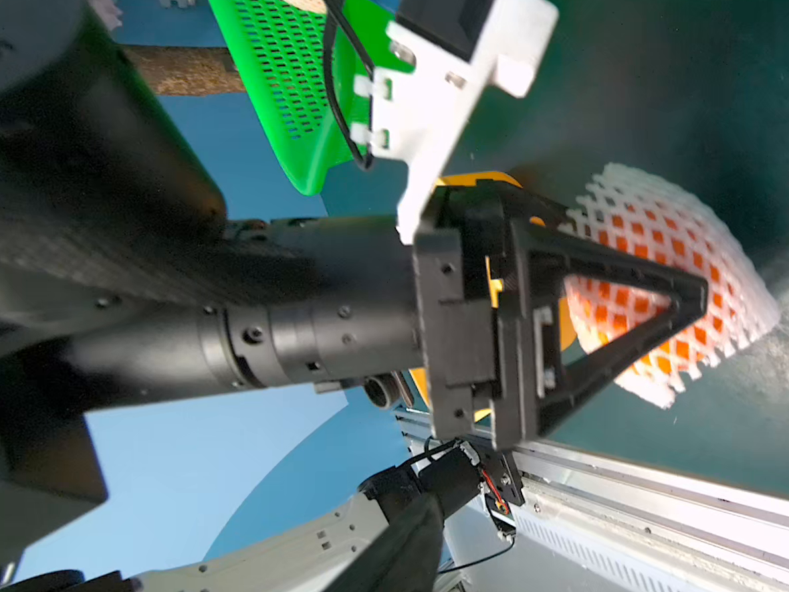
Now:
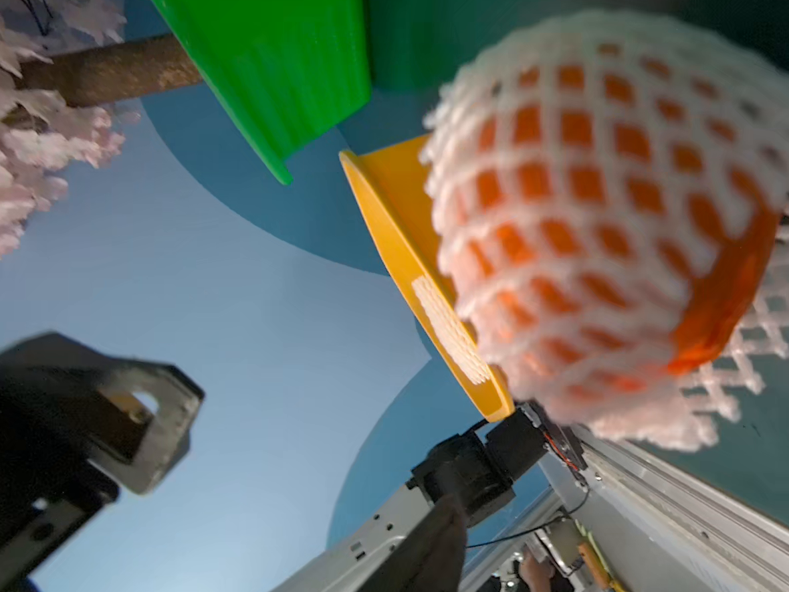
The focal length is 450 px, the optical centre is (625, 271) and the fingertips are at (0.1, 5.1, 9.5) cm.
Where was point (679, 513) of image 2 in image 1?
[622, 516]
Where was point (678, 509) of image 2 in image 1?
[621, 512]
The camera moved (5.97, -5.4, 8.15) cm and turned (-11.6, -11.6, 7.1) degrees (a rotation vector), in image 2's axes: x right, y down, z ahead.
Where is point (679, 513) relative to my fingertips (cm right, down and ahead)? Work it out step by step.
In image 1: (622, 516)
Lens distortion: small
Corrected for the turn = (622, 516) rotated by (11.6, 11.6, -7.1) degrees = (734, 406)
Shift in y = 406 - 513 = -107 px
Pixels from centre = 406 - 271 = 135 px
Depth = (focal length * move down - pixels from centre * move ahead) / shift = (450 * (-5.4) - 135 * 8.15) / (-107) = (-2430 - 1100.25) / (-107) = -3530.25 / (-107) = 33.0 cm
Right of the camera ~ 3.9 cm
Down from the camera ~ 16.6 cm
Offset = (right, down, depth) - fingertips = (3.9, 16.6, 33.0) - (0.1, 5.1, 9.5) = (3.8, 11.5, 23.5) cm
Between the fingers? no
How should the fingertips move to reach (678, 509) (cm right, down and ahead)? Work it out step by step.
In image 1: (621, 512)
Lens distortion: small
Corrected for the turn = (621, 512) rotated by (11.6, 11.6, -7.1) degrees = (733, 402)
Shift in y = 402 - 509 = -107 px
Pixels from centre = 402 - 271 = 131 px
Depth = (focal length * move down - pixels from centre * move ahead) / shift = (450 * (-5.4) - 131 * 8.15) / (-107) = (-2430 - 1067.65) / (-107) = -3497.65 / (-107) = 32.7 cm
Right of the camera ~ 3.9 cm
Down from the camera ~ 16.1 cm
Offset = (right, down, depth) - fingertips = (3.9, 16.1, 32.7) - (0.1, 5.1, 9.5) = (3.8, 11.0, 23.2) cm
Between the fingers? no
